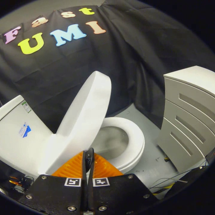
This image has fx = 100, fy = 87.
**Question:** whats closer to the camera the white tank located at x=14, y=131 or the point at x=25, y=138
**Answer:** the white tank located at x=14, y=131

**Question:** Estimate the camera's range to the point at x=133, y=109.
**Answer:** about 117.5 centimetres

**Question:** Less than 20 centimetres between the lens and the point at x=171, y=106?
**Answer:** no

